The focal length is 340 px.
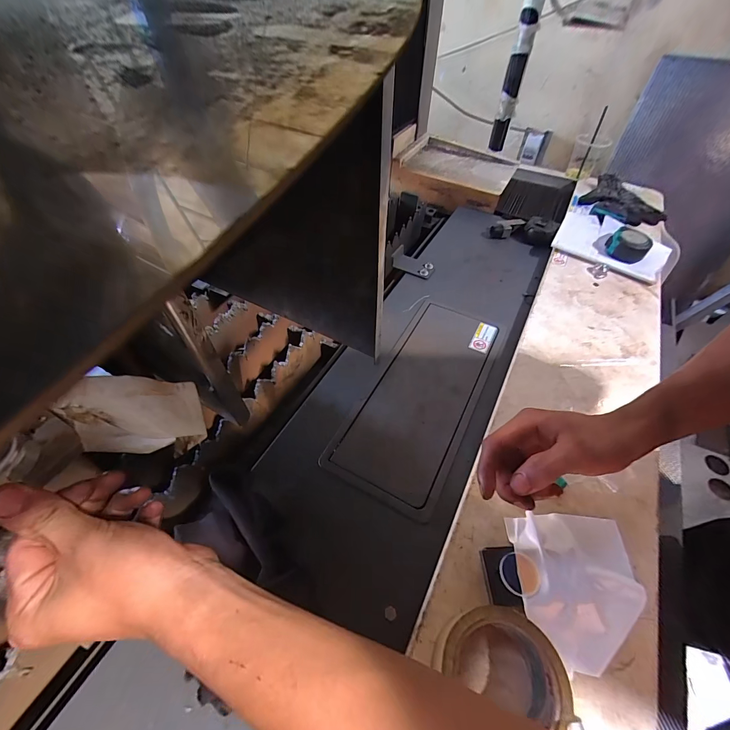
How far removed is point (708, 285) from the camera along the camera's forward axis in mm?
1679

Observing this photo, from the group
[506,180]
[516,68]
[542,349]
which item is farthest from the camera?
[516,68]

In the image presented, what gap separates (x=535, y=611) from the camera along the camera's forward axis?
0.32 meters

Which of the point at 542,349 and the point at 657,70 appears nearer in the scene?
the point at 542,349

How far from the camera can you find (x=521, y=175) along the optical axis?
3.202 feet

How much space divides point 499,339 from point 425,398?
19.8cm

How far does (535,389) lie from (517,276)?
321 millimetres

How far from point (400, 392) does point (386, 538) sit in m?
0.20

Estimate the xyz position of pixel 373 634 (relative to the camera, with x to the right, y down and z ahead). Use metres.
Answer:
(0.009, 0.271, 0.339)

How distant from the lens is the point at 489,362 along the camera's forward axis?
558 millimetres

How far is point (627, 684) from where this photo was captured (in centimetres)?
30.4

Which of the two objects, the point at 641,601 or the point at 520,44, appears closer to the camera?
the point at 641,601

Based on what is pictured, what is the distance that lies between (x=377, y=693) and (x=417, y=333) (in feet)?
1.63

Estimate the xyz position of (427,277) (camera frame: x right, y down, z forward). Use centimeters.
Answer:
(13.2, -18.5, 71.6)

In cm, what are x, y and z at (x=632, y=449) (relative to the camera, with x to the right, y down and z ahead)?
(22.6, 7.1, 28.3)

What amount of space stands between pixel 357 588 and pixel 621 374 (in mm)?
500

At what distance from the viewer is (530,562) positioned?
0.34m

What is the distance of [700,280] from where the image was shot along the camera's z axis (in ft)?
5.50

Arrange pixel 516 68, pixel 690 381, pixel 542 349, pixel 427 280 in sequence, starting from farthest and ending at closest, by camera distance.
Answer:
pixel 516 68 > pixel 427 280 > pixel 542 349 > pixel 690 381

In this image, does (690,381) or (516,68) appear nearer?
(690,381)

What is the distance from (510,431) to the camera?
302mm

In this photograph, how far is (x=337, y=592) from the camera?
1.172 feet

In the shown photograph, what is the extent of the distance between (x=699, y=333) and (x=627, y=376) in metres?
1.79
